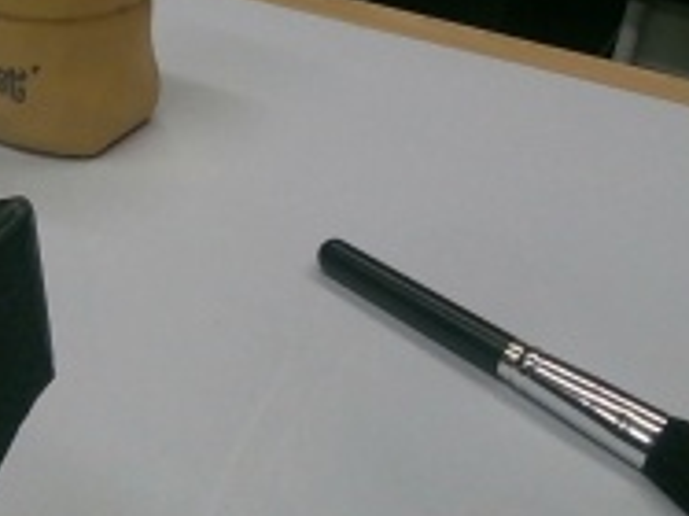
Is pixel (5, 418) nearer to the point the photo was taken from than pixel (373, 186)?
Yes
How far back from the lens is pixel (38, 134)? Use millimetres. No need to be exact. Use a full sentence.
Pixel (38, 134) sits 311 mm from the camera.
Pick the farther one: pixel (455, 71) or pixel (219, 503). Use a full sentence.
Ranking pixel (455, 71) and pixel (219, 503) by depth, the farther comes out as pixel (455, 71).
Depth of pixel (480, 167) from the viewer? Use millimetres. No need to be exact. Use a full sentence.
The distance between the lens and pixel (480, 167) is 338 mm.
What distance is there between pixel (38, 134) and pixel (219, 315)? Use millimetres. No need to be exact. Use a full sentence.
In the real scene, pixel (38, 134) and pixel (219, 315) are separated by 120 mm, point to point.
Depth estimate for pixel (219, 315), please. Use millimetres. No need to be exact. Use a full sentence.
The camera is separated from pixel (219, 315) by 250 mm.
